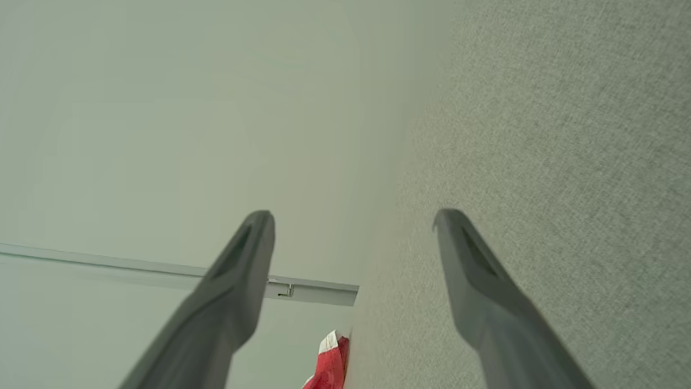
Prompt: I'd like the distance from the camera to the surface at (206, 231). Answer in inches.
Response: Roughly 32.7 inches.

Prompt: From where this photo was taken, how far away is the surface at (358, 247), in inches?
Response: 35.4 inches.

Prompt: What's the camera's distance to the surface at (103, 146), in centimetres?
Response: The depth is 72.1 centimetres.

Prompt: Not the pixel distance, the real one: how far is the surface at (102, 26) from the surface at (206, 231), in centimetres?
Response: Just about 40.2 centimetres.

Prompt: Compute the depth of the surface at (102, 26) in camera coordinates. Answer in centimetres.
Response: Estimated at 63.2 centimetres.

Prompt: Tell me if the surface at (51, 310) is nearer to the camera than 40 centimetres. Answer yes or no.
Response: No

